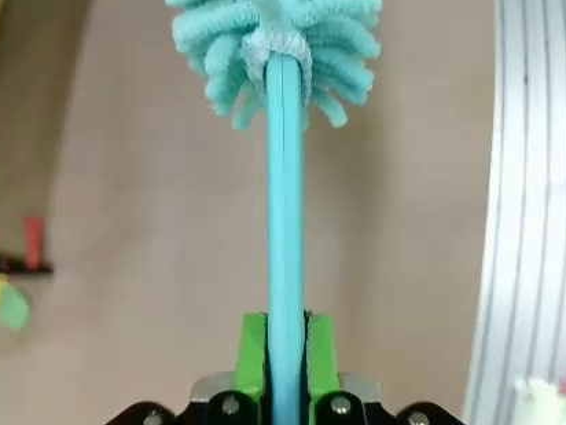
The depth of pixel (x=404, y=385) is 40.1 centimeters.
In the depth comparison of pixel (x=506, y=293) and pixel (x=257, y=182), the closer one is pixel (x=257, y=182).
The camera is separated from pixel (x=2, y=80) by 48.9 centimeters.
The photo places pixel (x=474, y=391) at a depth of 52.7 centimeters.
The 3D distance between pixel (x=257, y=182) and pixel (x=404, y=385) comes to 21.7 centimeters.
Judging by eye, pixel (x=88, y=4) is 47.9 centimeters from the camera.
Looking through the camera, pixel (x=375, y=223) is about 41.7 centimeters away.
